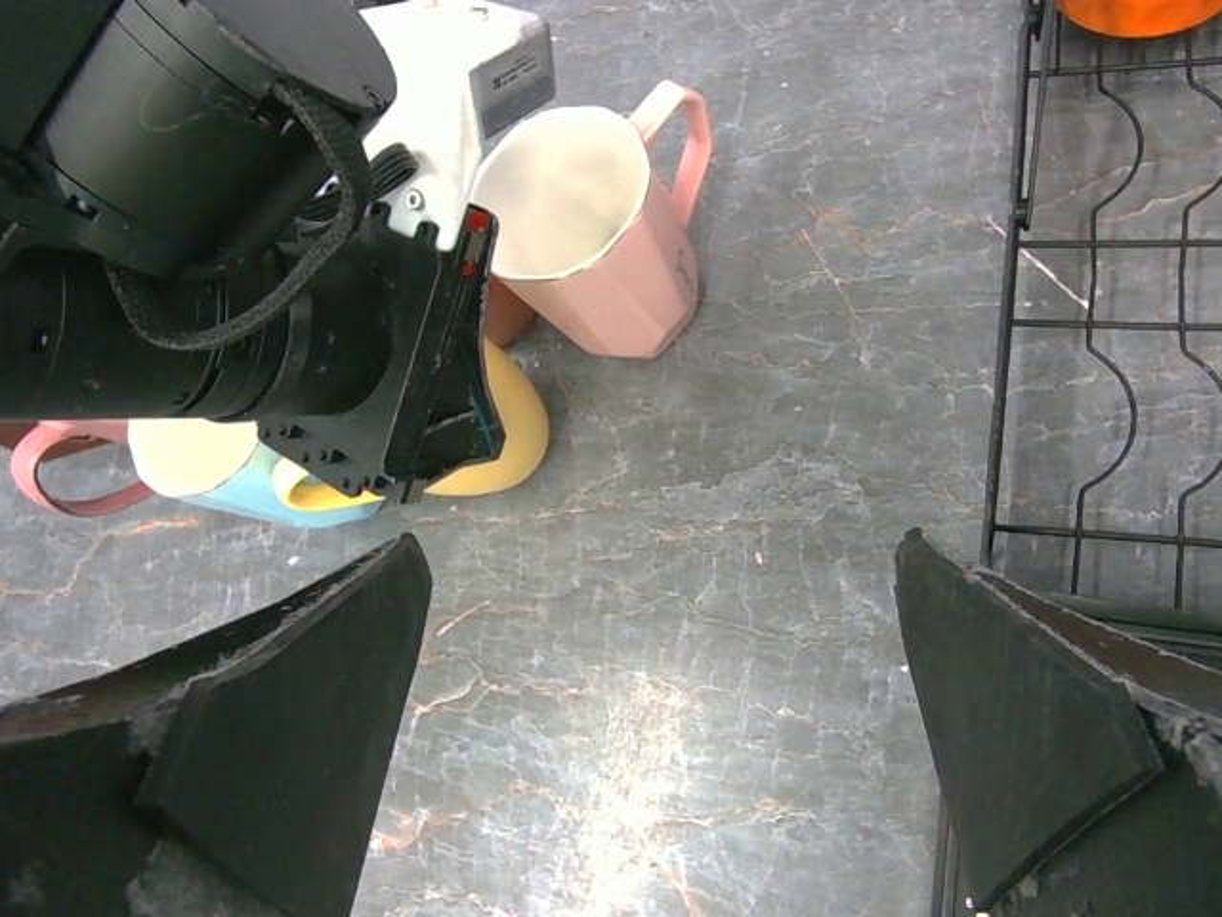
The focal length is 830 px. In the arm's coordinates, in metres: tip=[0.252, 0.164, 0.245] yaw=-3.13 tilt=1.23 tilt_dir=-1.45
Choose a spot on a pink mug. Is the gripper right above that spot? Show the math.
Pink mug: at (568, 205)
Where the gripper would land: (832, 662)
Offset right in the picture ≈ -0.092 m
Offset up in the picture ≈ 0.194 m
Picture right, in the arm's axes = (cos(yaw), sin(yaw)) = (cos(-3.13), sin(-3.13)) = (-1.000, -0.012)
Picture up, in the arm's axes = (-sin(yaw), cos(yaw)) = (0.012, -1.000)
Move = offset right · picture right + offset up · picture up = -0.092 · (-1.000, -0.012) + 0.194 · (0.012, -1.000) = (0.094, -0.193) m
Target = tip + move = (0.252, 0.164) + (0.094, -0.193) = (0.346, -0.029) m
Length of the move = √(0.094² + (-0.193)²) = 0.215 m
Lined up (within 0.02 m)? 0.215 ≥ 0.02, so no
